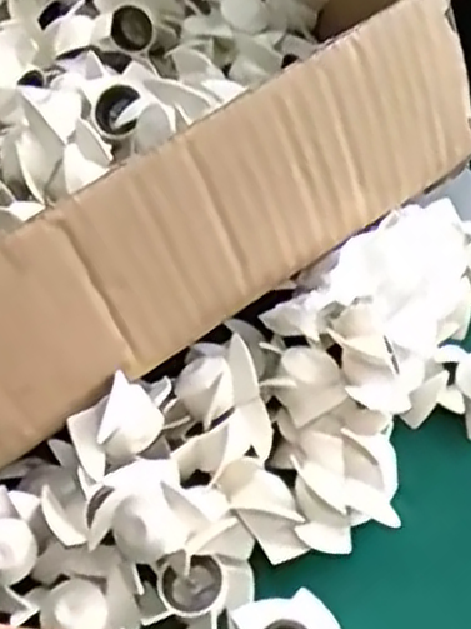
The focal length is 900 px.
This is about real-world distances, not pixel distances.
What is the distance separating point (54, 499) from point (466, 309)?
192 millimetres

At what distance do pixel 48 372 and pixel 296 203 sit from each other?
0.115 meters

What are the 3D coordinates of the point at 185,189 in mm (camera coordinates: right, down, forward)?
(-18, -45, 321)

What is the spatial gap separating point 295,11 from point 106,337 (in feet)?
0.691

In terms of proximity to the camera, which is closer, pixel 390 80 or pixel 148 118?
pixel 390 80

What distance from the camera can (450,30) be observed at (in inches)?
14.00

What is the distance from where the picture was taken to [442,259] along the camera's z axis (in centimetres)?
38.8

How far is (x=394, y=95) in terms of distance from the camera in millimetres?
354

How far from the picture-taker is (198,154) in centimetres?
31.9

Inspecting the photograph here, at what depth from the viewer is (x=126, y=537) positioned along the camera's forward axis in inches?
13.05

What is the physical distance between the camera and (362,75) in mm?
342

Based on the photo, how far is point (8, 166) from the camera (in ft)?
1.227

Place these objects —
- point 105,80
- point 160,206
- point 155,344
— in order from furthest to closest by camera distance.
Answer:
point 105,80 → point 155,344 → point 160,206

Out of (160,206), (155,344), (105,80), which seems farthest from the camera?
(105,80)

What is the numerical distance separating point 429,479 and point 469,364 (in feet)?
0.168

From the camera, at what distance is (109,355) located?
33.9 cm

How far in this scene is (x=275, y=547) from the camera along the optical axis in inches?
13.26

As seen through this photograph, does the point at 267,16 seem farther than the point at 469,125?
Yes

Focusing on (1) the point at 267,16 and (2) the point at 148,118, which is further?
(1) the point at 267,16

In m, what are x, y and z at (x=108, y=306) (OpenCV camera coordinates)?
(-0.046, -0.003, 0.327)

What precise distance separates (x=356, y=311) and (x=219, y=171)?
0.088 metres

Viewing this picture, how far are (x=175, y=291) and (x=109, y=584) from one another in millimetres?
113

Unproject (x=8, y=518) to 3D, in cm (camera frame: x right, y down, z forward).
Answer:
(-8.5, 7.6, 34.7)
